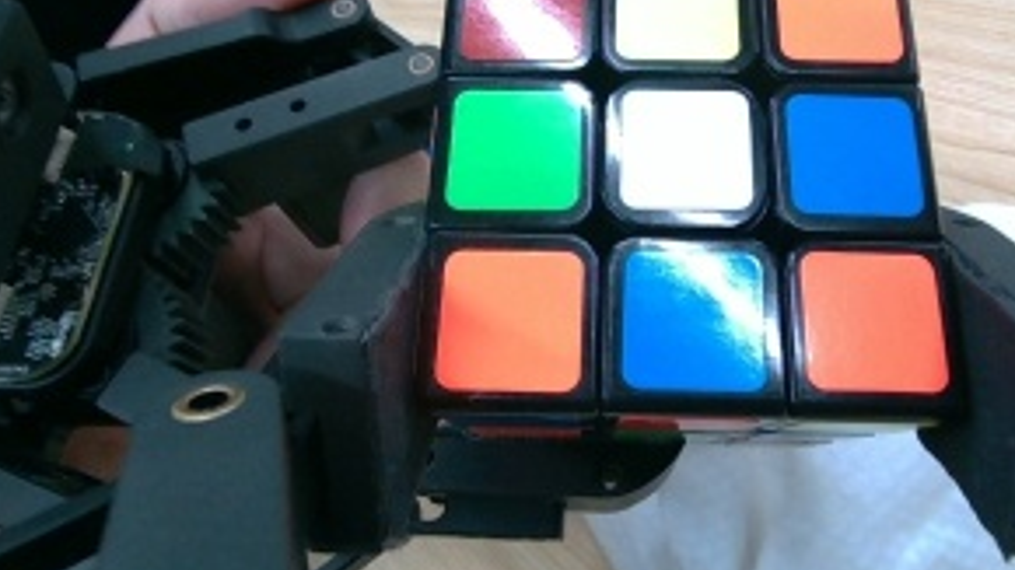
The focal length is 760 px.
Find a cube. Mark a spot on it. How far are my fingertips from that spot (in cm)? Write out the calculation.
Where the fingertips would meet: pixel (666, 250), depth ≈ 11.2 cm
Cube: pixel (684, 183), depth ≈ 8.5 cm
Ahead = object depth − fingertip depth = 8.5 − 11.2 = -2.7 cm
Right of the fingertips ≈ 0.0 cm
Down from the fingertips ≈ -0.9 cm
Distance = √(ahead² + right² + down²) = √((-2.7)² + 0.0² + (-0.9)²) = 2.8 cm
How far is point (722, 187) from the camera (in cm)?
8.5
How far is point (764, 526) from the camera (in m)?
0.18
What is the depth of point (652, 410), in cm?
7.8
